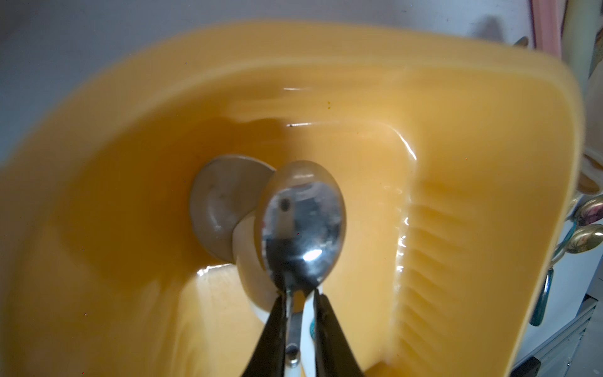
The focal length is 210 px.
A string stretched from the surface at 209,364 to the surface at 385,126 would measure 160 mm.
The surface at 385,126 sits 119 mm from the camera.
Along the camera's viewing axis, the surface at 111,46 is 72 mm out.
